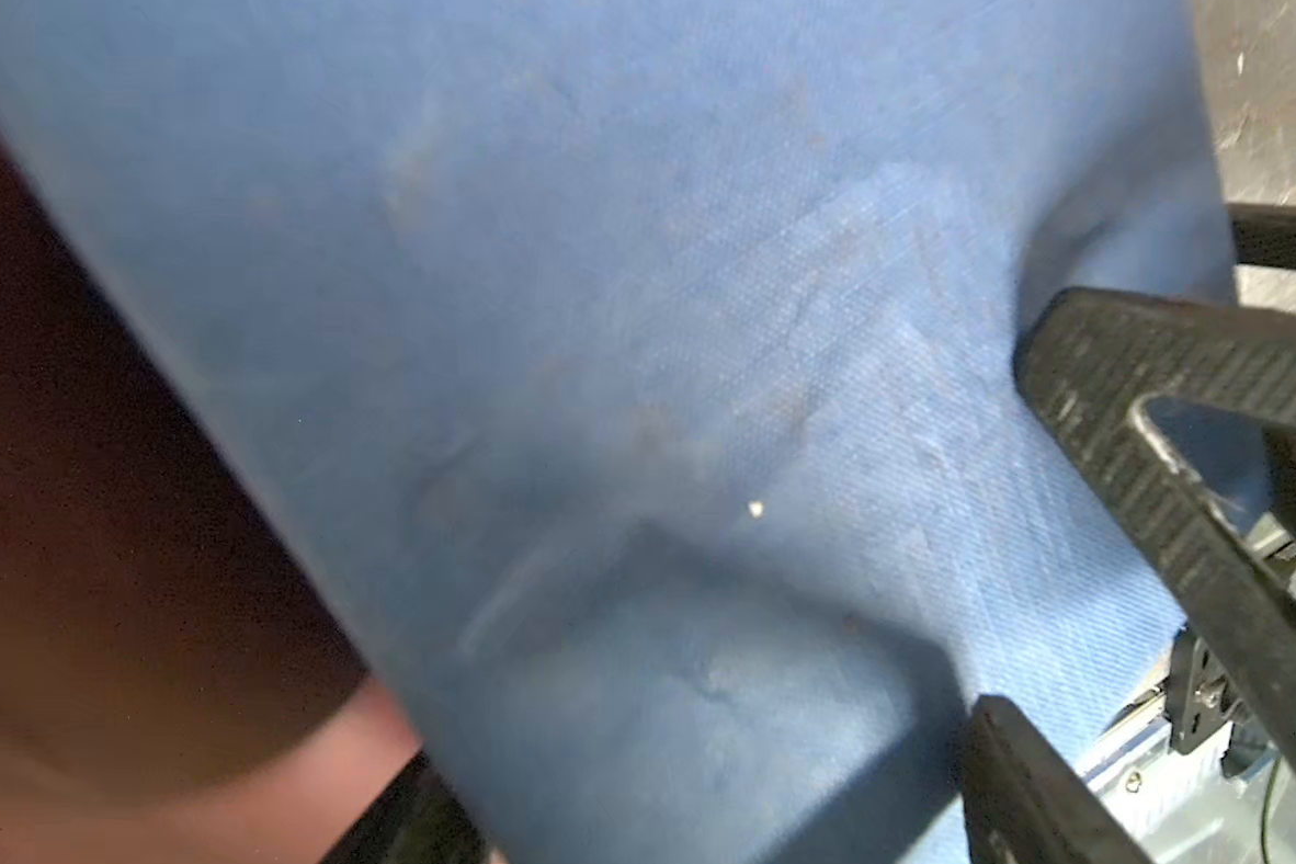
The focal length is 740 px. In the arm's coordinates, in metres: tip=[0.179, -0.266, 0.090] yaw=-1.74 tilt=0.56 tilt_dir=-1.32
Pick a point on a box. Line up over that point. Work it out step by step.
Box: pixel (594, 219)
Spot straight below the gripper: (729, 755)
Offset right in the image ≈ -0.016 m
Offset up in the image ≈ 0.065 m
Image right, in the arm's axes = (cos(yaw), sin(yaw)) = (cos(-1.74), sin(-1.74)) = (-0.168, -0.986)
Image up, in the arm's axes = (-sin(yaw), cos(yaw)) = (0.986, -0.168)
Move = offset right * image right + offset up * image up = -0.016 * (-0.168, -0.986) + 0.065 * (0.986, -0.168) = (0.067, 0.005) m
Target = tip + move = (0.179, -0.266) + (0.067, 0.005) = (0.246, -0.261) m
Length of the move = sqrt(0.067^2 + 0.005^2) = 0.067 m
Already lined up (within 0.02 m)? 0.067 >= 0.02, so no
